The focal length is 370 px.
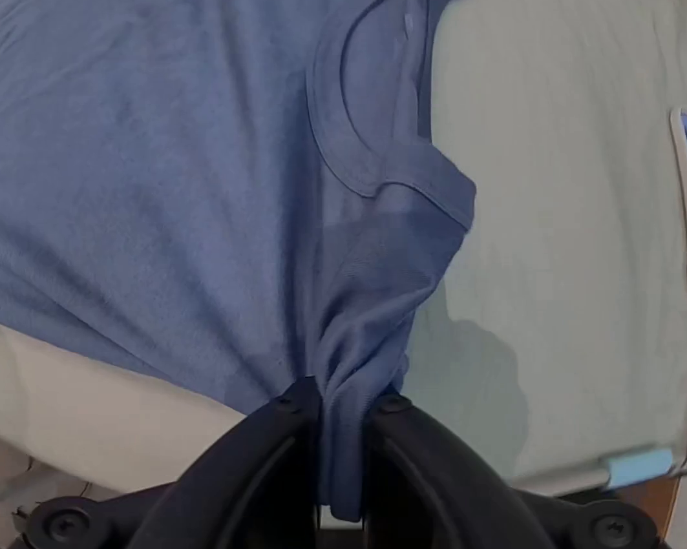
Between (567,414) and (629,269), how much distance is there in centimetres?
8.8

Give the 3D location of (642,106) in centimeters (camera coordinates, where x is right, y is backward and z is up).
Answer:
(21.5, -18.4, 11.2)

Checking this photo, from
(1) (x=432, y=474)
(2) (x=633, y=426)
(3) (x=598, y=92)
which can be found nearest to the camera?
(1) (x=432, y=474)

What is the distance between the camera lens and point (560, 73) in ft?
0.614

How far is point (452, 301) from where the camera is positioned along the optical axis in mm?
170

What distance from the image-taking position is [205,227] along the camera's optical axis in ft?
0.538

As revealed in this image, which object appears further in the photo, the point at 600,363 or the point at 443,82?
the point at 443,82

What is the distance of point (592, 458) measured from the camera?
159 millimetres

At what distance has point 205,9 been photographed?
188 millimetres

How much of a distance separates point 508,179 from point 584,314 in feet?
0.272

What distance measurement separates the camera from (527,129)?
0.179 metres

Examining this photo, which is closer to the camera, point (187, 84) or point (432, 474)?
point (432, 474)

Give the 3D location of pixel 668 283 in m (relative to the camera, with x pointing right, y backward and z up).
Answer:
(0.197, -0.166, -0.013)

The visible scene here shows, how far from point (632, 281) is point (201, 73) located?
27.5 centimetres

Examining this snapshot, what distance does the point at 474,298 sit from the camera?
0.169m

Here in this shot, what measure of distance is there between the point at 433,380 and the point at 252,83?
0.582ft

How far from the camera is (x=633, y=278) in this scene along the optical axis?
0.167 meters

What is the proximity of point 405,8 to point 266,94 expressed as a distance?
0.354 feet

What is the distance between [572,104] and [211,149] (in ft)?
0.707

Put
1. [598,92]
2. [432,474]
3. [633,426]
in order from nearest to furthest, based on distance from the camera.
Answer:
[432,474]
[633,426]
[598,92]

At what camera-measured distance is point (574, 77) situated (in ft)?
0.613

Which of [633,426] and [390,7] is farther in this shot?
[390,7]

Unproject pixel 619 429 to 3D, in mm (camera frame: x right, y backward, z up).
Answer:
(155, -160, -94)
